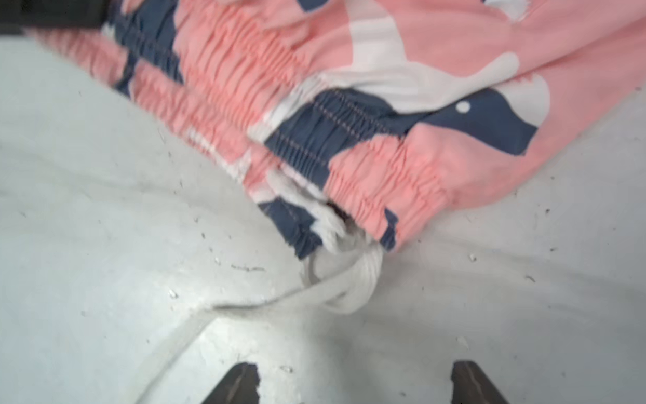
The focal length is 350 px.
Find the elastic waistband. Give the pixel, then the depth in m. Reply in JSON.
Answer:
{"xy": [247, 49], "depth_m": 0.112}

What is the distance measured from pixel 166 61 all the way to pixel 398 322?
0.113m

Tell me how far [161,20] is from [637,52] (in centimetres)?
15.8

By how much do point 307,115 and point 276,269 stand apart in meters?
0.057

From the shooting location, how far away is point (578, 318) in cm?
11.4

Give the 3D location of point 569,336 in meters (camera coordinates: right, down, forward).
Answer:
(0.085, 0.043, 0.114)

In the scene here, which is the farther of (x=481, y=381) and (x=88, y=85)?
(x=88, y=85)

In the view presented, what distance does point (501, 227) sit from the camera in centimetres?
12.2

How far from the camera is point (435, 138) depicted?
0.109 metres

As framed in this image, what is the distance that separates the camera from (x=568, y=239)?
0.383 ft

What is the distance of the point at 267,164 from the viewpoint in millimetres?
119

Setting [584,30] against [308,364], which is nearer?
[584,30]

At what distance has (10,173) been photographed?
6.50 inches

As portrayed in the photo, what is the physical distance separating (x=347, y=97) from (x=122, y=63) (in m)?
0.073

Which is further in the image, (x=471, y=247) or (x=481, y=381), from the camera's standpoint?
(x=471, y=247)

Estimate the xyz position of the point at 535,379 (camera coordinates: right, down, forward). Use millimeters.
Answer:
(73, 56, 115)

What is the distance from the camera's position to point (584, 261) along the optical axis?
0.115 meters

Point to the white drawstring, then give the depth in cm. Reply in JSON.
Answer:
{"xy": [343, 289], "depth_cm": 13.0}

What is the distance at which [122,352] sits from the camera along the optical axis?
14.6cm
